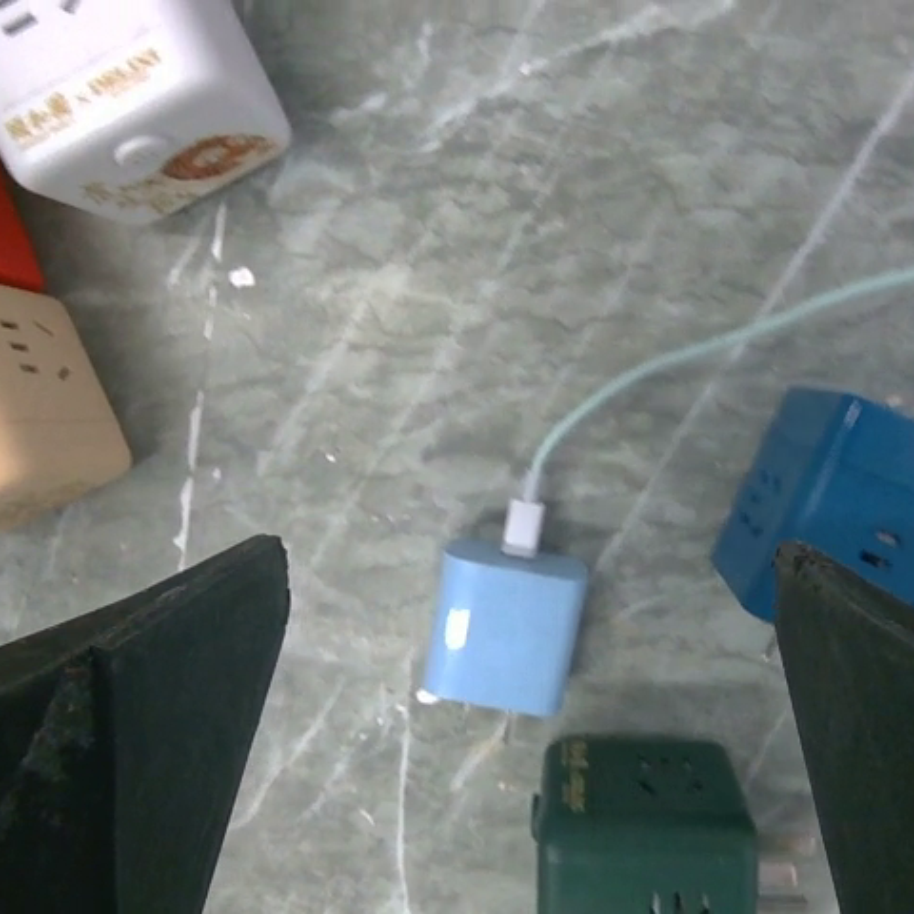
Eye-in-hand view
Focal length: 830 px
Q: With the white plug @ (119, 90) as the fixed target, is the blue cube socket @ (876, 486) moved down or up in the image?
A: up
Q: As pictured, are the gripper fingers to the left or the right of the white plug @ (119, 90)?
A: right
Q: Toward which side of the frame must the white plug @ (119, 90) be moved to get to the dark green cube plug @ (640, 814)? Say left or right.
A: right
Q: the spot where the dark green cube plug @ (640, 814) is: what camera-relative move (left/right, up/down, forward/back) gets the blue cube socket @ (876, 486) there? (in mm)
A: left 54, down 87, forward 22
Q: If the gripper were moved 40 millimetres forward, would its fingertips stop short of the white plug @ (119, 90)?
A: yes
